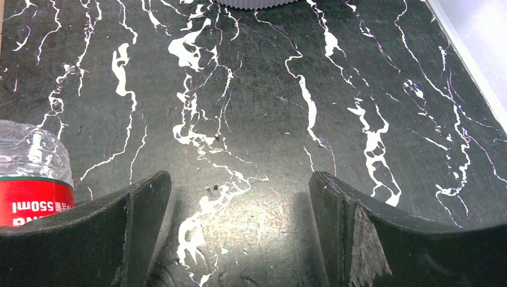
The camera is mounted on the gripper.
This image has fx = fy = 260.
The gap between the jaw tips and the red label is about 10 cm.
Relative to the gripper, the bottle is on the left.
